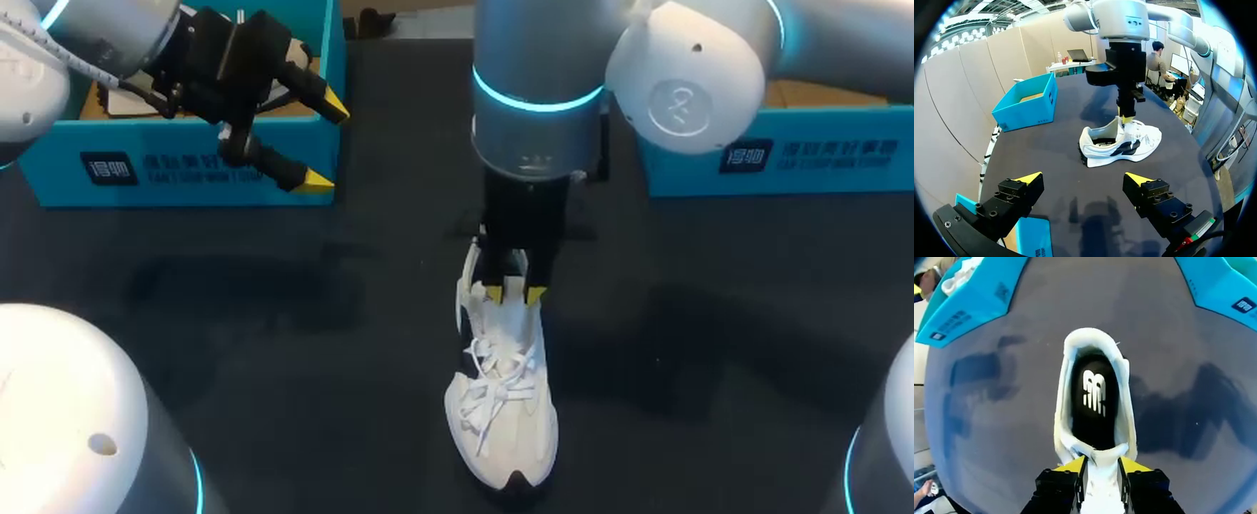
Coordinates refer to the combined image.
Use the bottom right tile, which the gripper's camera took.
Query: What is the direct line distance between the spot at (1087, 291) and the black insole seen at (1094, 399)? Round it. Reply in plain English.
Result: That's roughly 21 cm.
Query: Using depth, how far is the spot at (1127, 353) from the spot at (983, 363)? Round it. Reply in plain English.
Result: ~30 cm
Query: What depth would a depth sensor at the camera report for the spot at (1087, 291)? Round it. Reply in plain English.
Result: That's 25 cm.
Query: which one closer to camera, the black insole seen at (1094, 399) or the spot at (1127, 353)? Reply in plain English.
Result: The nearer one is the black insole seen at (1094, 399).
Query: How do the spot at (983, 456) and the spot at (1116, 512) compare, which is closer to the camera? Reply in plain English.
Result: The spot at (1116, 512), by the look of it.
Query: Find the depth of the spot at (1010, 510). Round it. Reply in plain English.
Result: Roughly 25 cm.
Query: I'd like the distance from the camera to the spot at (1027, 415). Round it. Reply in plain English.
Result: It's about 25 cm away.
